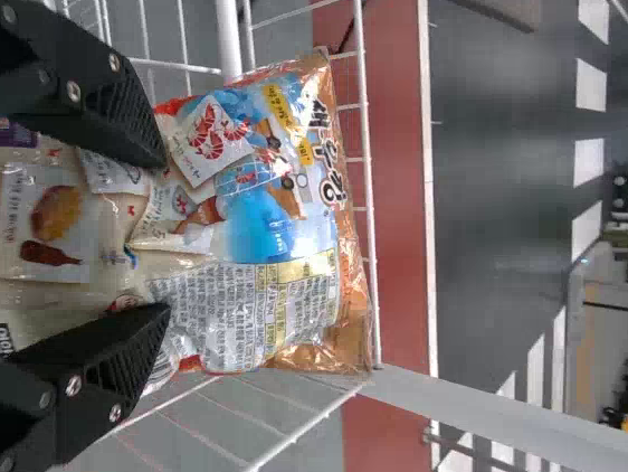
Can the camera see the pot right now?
no

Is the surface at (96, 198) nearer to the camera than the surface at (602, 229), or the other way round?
the surface at (96, 198)

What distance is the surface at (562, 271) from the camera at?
15.6 ft

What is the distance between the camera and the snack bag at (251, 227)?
0.6 ft

